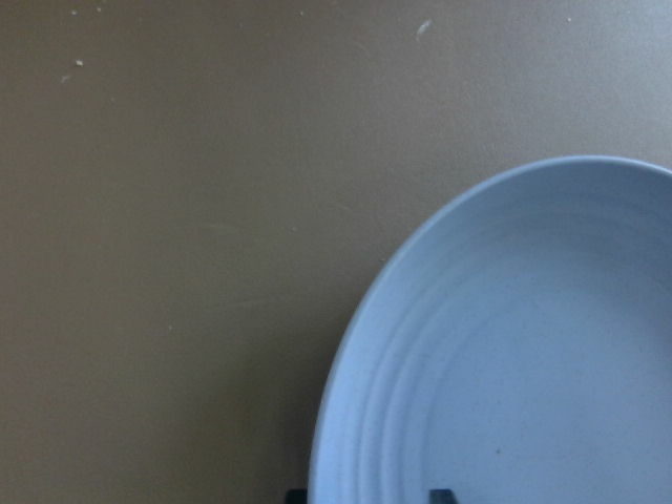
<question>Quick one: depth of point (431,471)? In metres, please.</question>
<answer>0.167 m.</answer>
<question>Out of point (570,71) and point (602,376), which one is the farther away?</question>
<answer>Point (570,71).</answer>
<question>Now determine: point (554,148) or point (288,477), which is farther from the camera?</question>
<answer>Point (554,148).</answer>
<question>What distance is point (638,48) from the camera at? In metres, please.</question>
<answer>0.231 m.</answer>
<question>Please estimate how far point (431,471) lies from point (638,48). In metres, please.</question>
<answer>0.215 m.</answer>
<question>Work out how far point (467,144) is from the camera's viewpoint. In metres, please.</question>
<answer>0.199 m.</answer>
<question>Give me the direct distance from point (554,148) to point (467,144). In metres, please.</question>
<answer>0.042 m.</answer>
